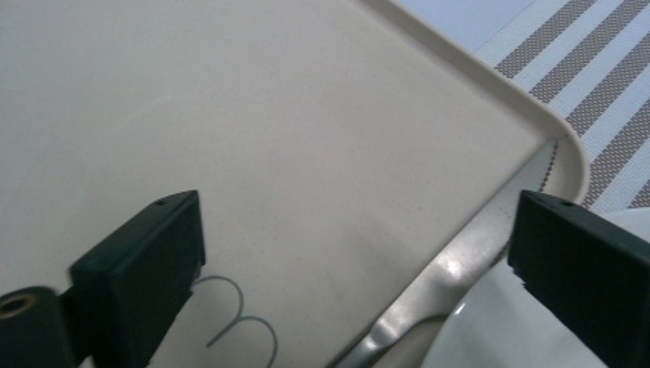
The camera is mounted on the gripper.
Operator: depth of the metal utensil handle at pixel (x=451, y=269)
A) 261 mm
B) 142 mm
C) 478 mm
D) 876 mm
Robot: B) 142 mm
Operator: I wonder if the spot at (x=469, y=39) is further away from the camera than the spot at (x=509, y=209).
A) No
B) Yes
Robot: B) Yes
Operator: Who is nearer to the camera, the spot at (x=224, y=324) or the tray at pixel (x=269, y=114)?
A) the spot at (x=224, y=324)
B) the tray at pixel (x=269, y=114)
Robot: A) the spot at (x=224, y=324)
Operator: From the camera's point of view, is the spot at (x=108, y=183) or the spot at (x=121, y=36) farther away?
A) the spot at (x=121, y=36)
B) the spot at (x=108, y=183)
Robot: A) the spot at (x=121, y=36)
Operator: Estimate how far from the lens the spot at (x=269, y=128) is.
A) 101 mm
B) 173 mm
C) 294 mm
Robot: B) 173 mm
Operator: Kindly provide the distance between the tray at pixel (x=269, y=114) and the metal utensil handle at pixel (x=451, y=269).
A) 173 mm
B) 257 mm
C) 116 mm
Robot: C) 116 mm
